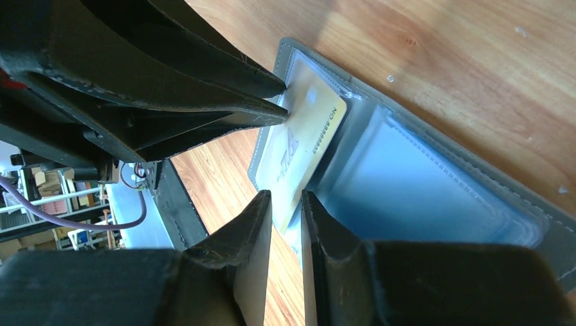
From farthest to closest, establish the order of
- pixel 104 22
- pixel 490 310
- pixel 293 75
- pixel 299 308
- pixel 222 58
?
pixel 299 308
pixel 293 75
pixel 222 58
pixel 104 22
pixel 490 310

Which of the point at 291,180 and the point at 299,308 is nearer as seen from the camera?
the point at 291,180

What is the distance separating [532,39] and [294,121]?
10.2 cm

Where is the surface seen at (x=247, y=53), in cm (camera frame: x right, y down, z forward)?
(-2.6, -7.4, 19.8)

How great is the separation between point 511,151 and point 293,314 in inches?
7.24

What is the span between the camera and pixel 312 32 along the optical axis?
0.496ft

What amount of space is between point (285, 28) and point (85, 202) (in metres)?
4.698

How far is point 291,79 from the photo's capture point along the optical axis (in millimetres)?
164

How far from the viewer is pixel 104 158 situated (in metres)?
0.135

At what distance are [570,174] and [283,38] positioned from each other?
140 mm

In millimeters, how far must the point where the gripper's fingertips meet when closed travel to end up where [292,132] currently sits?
38

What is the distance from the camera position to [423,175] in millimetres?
107

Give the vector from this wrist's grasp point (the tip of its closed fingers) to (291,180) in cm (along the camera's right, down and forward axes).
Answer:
(0.9, -0.7, 1.3)

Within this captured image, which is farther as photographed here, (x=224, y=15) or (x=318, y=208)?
(x=224, y=15)

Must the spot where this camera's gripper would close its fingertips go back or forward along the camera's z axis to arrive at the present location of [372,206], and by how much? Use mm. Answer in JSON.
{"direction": "back", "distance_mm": 24}

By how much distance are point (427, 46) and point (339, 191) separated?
0.232ft

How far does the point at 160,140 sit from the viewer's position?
5.28 inches

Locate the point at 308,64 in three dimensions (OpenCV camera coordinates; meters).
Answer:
(0.012, -0.050, 0.150)

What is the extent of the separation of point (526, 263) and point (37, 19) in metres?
0.096

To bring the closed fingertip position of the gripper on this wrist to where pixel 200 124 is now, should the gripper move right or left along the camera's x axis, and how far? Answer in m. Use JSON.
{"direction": "left", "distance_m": 0.034}

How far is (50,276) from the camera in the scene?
0.106 ft

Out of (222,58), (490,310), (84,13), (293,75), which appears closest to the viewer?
(490,310)

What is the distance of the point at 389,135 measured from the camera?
0.117 meters

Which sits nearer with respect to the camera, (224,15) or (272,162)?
(272,162)

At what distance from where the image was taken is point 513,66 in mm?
90

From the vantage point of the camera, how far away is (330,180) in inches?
5.64

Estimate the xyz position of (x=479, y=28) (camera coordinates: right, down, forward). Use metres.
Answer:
(0.064, -0.044, 0.095)
